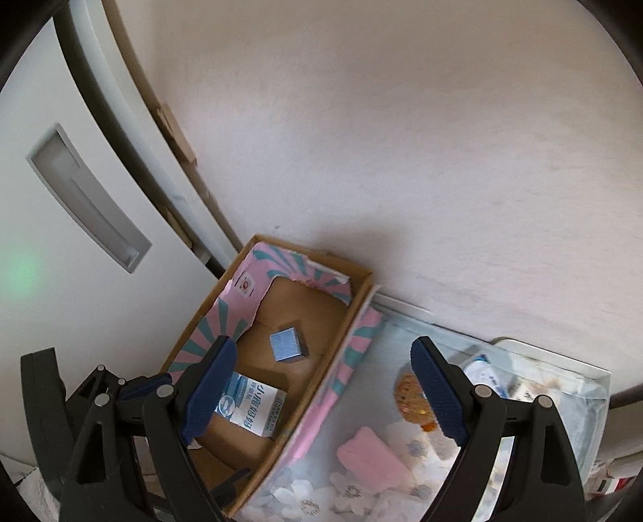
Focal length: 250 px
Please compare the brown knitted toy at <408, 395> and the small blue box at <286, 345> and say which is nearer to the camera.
brown knitted toy

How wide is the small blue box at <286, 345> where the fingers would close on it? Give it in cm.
4.1

